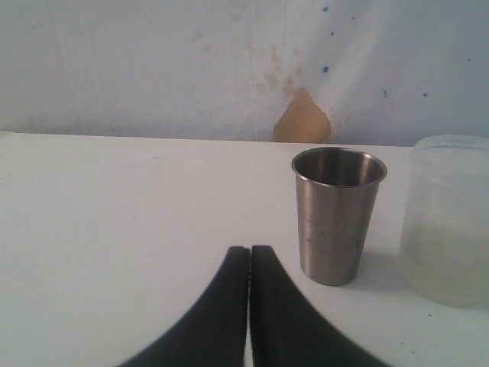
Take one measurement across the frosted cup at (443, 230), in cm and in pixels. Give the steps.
True size ≈ 16.3 cm
Endpoints: (443, 135), (443, 303)
Apparent size = 303 - 135 = 168 px
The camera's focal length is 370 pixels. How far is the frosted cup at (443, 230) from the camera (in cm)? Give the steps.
Distance from the camera = focal length * true size / apparent size = 370 * 16.3 / 168 = 35.9 cm
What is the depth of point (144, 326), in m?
0.341
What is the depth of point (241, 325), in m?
0.077
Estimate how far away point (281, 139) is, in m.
0.769
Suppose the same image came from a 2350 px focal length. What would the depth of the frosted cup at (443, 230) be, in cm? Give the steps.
Distance from the camera = focal length * true size / apparent size = 2350 * 16.3 / 168 = 228.0 cm
